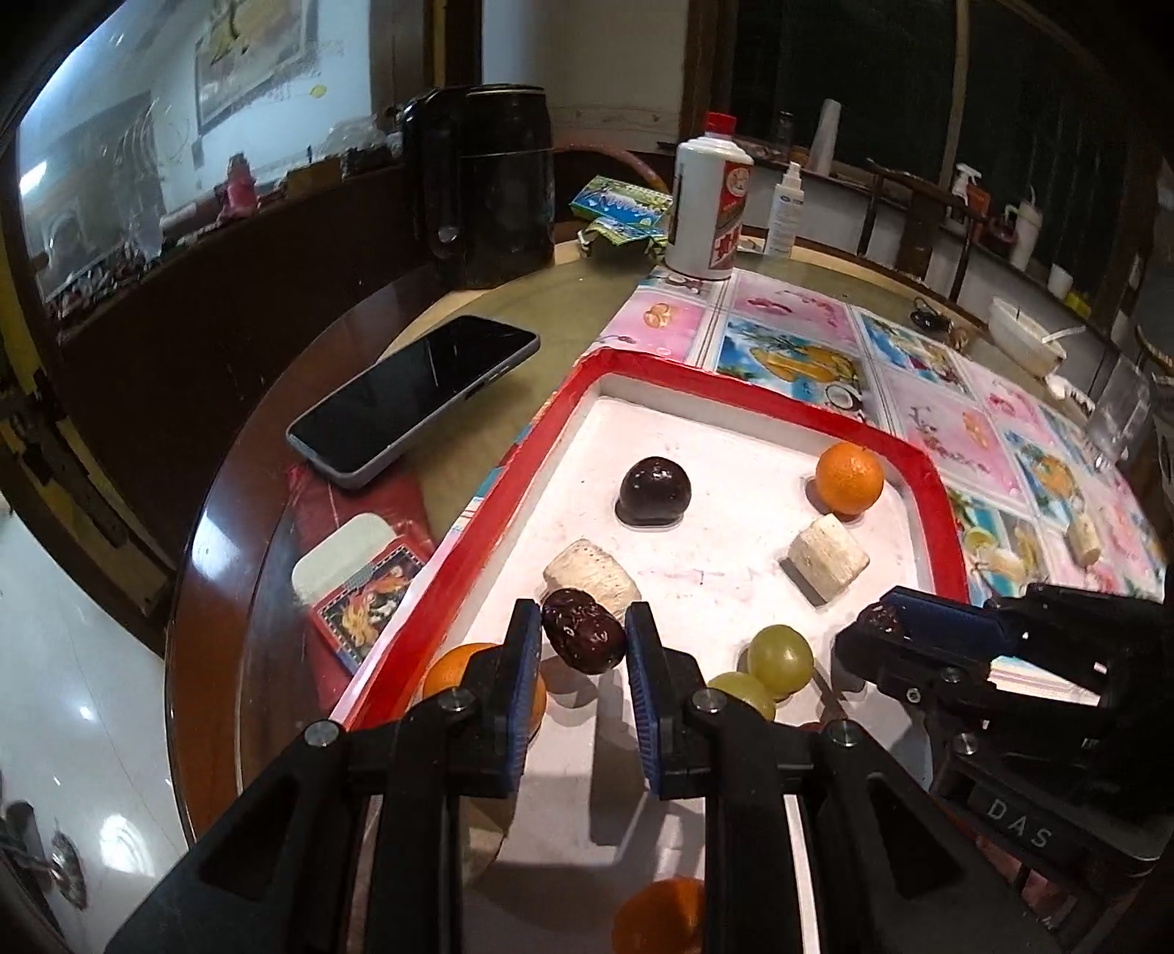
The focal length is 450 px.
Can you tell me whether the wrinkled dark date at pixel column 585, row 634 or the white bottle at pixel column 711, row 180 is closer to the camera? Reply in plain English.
Of the wrinkled dark date at pixel column 585, row 634 and the white bottle at pixel column 711, row 180, the lower depth value goes to the wrinkled dark date.
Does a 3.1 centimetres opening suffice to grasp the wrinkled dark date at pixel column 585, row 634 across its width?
Yes
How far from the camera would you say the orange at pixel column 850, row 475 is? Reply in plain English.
Measured from the camera, the orange at pixel column 850, row 475 is 0.183 metres away.
